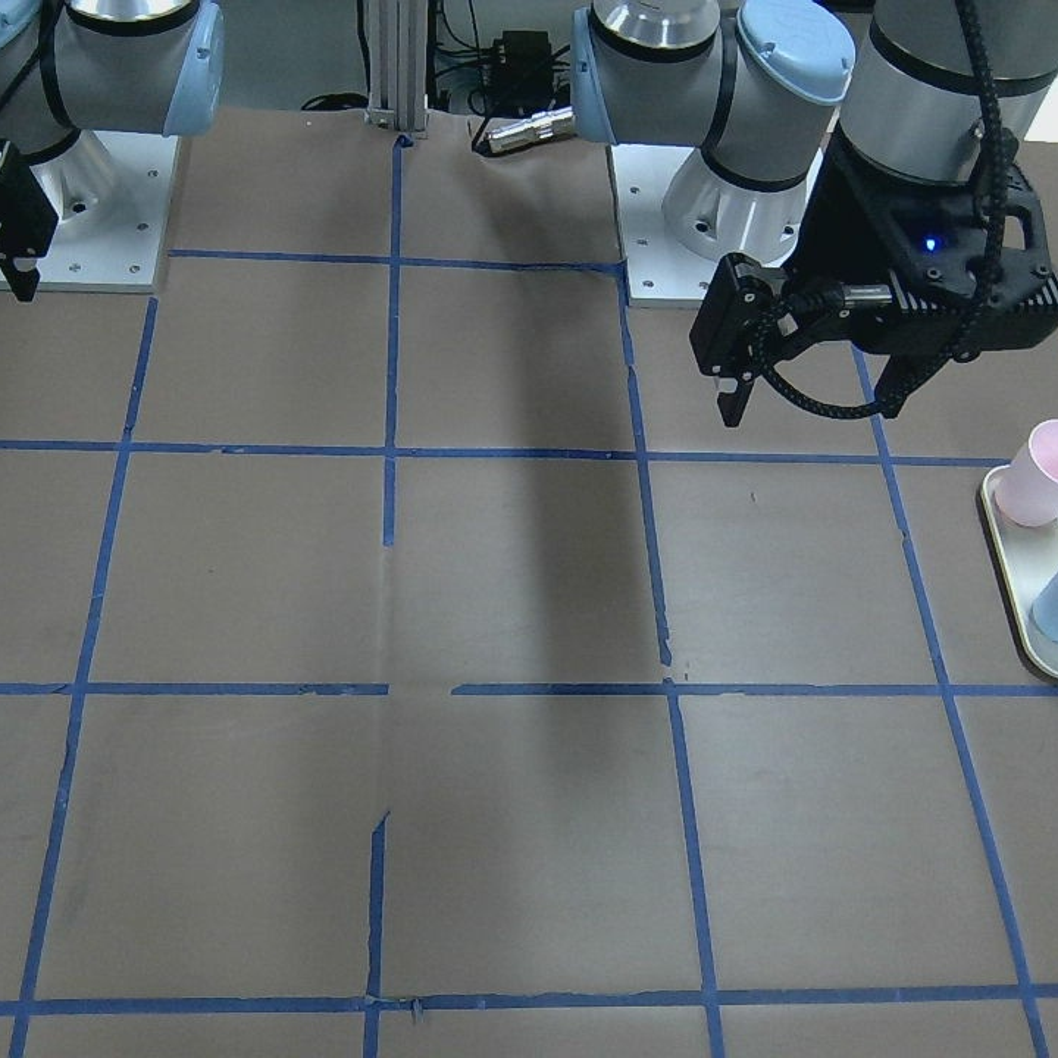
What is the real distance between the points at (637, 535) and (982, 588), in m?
0.31
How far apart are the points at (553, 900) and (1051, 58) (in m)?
0.62
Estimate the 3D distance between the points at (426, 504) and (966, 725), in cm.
50.2
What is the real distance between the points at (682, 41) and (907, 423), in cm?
42.3
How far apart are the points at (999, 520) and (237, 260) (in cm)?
80.2
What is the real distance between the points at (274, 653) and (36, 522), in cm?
25.3
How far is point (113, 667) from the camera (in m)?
0.85
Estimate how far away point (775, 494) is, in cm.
96.4
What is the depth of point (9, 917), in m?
0.75
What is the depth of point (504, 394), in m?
1.01
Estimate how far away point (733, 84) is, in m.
0.94
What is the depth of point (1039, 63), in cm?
38.1
